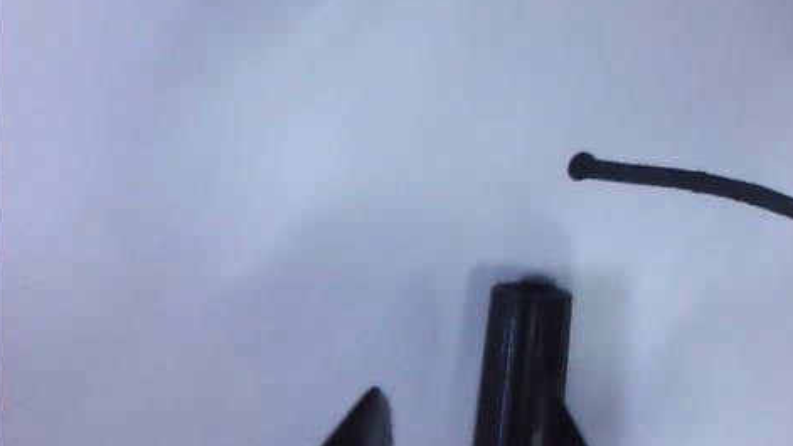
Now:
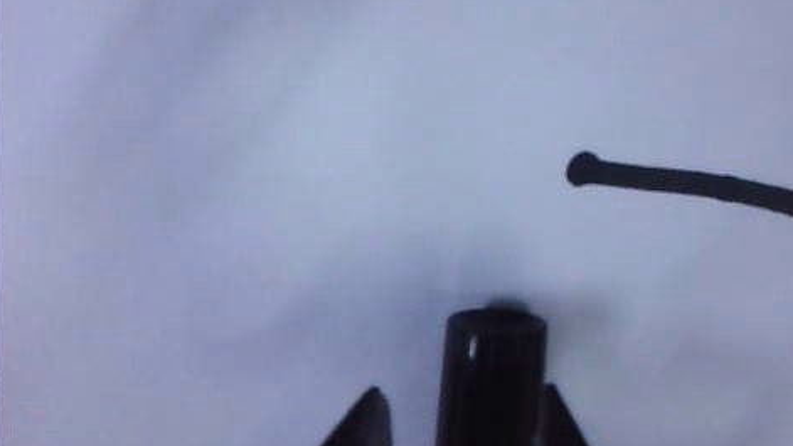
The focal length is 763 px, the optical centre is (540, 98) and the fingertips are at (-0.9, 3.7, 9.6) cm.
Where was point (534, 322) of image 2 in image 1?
[561, 295]
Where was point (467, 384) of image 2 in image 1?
[505, 355]
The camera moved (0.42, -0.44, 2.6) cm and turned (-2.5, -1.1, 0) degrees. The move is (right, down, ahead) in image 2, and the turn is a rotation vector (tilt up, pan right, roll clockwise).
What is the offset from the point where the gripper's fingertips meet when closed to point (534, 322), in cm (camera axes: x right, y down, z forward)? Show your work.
In image 1: (561, 295)
Lens distortion: small
With the camera's turn undone = (561, 295) rotated by (2.5, 1.1, 0) degrees = (575, 260)
Shift in y = 260 - 322 = -62 px
Pixels from centre = 260 - 98 = 162 px
Depth = (focal length * move down - pixels from centre * move ahead) / shift = (763 * (-0.44) - 162 * 2.6) / (-62) = (-335.72 - 421.2) / (-62) = -756.92 / (-62) = 12.2 cm
Right of the camera = (x - centre x) * depth / focal length = (534 - 540) * 12.2 / 763 = -0.1 cm
Down from the camera = (y - centre y) * depth / focal length = (322 - 98) * 12.2 / 763 = 3.6 cm
Offset = (right, down, depth) - fingertips = (-0.1, 3.6, 12.2) - (-0.9, 3.7, 9.6) = (0.8, -0.1, 2.6) cm
If I closed now, would that point be between the fingertips? no
